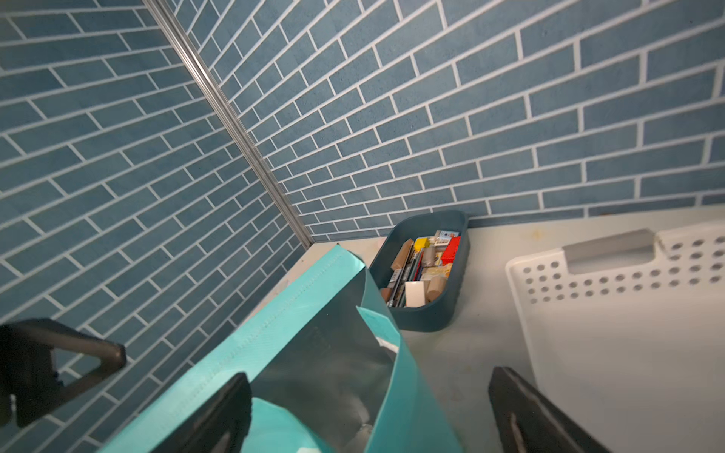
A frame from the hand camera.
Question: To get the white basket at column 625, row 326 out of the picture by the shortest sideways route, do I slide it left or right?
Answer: Right

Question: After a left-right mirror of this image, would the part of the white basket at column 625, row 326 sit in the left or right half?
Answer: Left

